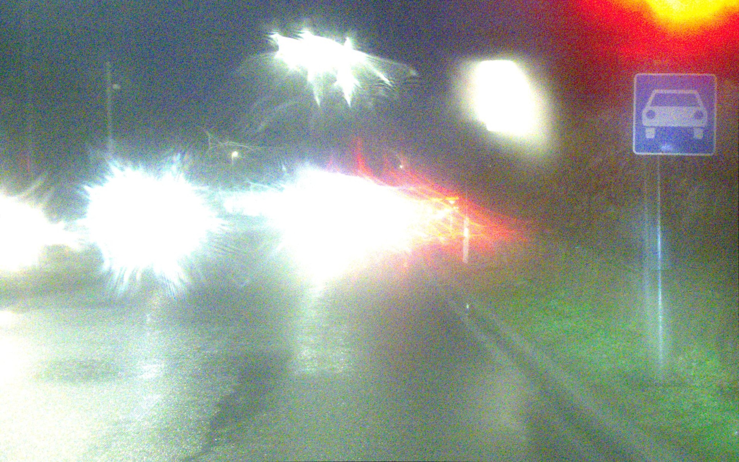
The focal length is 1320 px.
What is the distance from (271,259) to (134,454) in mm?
62512

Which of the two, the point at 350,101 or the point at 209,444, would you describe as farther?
the point at 350,101

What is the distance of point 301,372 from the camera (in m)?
11.9

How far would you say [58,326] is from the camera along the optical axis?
16063mm

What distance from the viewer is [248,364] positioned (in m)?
12.4

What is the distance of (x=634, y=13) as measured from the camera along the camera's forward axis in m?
9.72

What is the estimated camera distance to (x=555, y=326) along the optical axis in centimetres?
1422

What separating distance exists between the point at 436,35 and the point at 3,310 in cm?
972

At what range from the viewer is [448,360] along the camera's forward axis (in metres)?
13.0

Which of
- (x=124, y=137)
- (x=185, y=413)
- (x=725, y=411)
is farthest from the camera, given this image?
(x=124, y=137)

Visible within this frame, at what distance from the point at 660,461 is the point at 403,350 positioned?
240 inches

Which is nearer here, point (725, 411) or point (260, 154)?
point (725, 411)

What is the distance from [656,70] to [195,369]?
4887 millimetres

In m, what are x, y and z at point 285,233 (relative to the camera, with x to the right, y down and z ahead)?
(-4.39, 0.36, 70.63)

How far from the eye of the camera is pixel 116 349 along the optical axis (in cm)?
1365

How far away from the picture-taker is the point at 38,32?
26416mm

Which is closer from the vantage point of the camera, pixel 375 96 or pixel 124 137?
pixel 124 137

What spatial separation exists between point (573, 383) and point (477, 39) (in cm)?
1396

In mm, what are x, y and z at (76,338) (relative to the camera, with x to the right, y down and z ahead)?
(-3282, 1256, 14883)

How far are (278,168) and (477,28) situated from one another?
46.7 metres

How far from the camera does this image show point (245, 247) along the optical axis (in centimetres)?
4160

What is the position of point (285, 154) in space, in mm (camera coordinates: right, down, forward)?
(-4387, -3816, 70550)

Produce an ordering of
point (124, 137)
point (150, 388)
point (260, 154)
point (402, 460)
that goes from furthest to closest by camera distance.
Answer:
point (260, 154)
point (124, 137)
point (150, 388)
point (402, 460)
